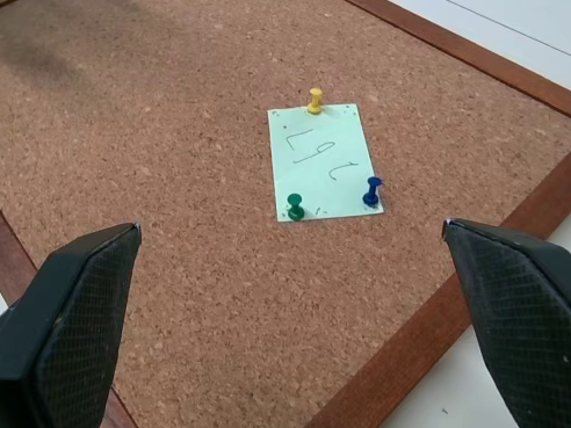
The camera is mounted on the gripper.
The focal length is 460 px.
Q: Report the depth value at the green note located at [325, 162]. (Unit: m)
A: 0.238
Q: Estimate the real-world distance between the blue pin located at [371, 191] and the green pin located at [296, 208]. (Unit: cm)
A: 3.7
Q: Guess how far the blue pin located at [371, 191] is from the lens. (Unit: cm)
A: 22.4
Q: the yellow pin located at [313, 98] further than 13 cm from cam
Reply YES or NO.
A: YES
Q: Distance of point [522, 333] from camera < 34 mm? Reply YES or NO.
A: NO
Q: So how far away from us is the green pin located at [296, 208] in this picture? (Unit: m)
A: 0.220
